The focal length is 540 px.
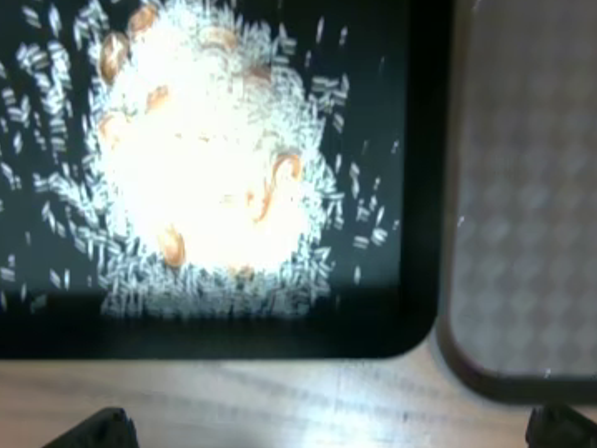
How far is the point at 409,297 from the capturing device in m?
0.251

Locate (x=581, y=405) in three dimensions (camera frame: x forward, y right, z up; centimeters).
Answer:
(26.3, 14.4, -9.2)

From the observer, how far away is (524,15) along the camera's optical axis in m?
0.246

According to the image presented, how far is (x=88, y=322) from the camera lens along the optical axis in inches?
10.22

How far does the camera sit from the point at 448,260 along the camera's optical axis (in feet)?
0.848

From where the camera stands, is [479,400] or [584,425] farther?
[479,400]

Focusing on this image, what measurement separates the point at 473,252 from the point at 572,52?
0.104m

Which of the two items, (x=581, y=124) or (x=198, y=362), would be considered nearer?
(x=198, y=362)

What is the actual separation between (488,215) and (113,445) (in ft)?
0.688

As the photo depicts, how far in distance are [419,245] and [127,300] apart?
5.55 inches

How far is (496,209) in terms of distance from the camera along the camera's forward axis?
0.842 feet

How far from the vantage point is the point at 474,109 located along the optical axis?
0.251 meters

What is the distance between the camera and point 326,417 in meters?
0.271

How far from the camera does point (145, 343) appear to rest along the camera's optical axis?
0.243 metres

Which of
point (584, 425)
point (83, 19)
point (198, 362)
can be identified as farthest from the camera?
point (83, 19)

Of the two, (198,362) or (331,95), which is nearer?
(198,362)

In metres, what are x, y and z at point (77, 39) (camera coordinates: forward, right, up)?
(0.247, -0.098, 0.082)

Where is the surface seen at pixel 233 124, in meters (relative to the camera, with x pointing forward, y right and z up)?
(0.242, -0.028, 0.044)

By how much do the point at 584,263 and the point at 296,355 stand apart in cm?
15.1

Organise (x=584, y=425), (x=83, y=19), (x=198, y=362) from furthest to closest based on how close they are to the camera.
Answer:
(x=83, y=19) > (x=198, y=362) > (x=584, y=425)

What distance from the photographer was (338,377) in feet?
0.882

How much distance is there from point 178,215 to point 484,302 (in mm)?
153

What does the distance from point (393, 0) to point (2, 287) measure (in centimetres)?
22.6
